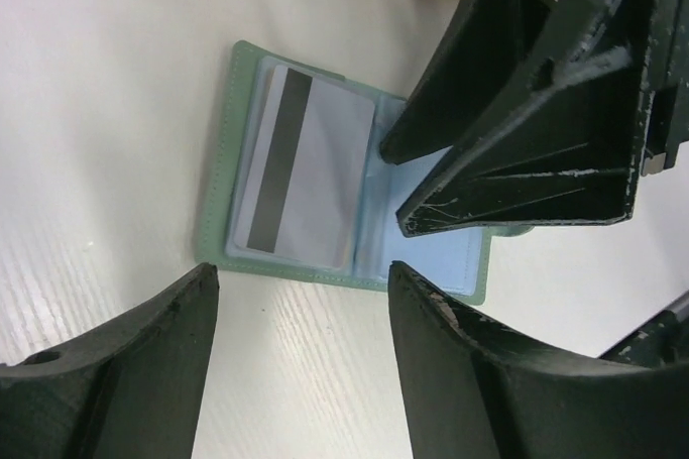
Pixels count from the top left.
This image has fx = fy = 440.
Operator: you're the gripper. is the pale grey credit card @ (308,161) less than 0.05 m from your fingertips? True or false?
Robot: false
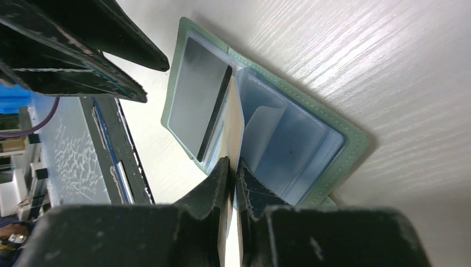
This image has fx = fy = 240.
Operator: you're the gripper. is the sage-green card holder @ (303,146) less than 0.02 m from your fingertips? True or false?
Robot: false
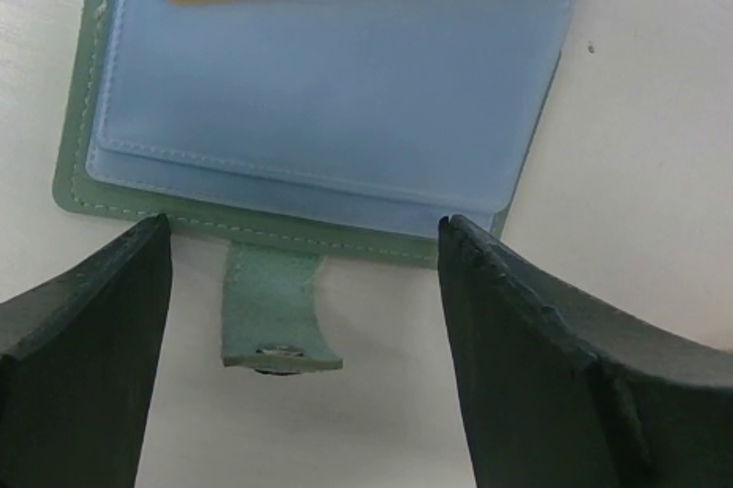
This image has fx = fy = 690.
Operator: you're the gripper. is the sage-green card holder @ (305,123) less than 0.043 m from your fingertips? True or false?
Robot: true
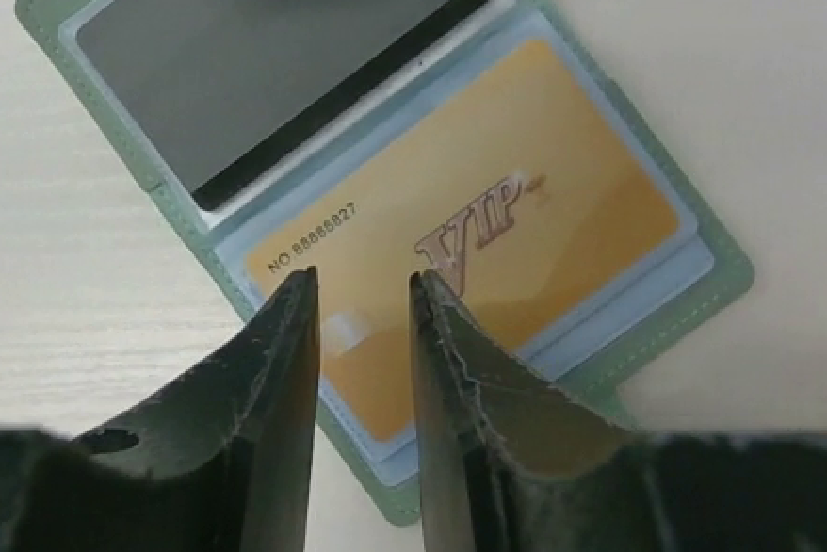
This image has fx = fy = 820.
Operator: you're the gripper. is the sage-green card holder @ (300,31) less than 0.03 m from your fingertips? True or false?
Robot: false
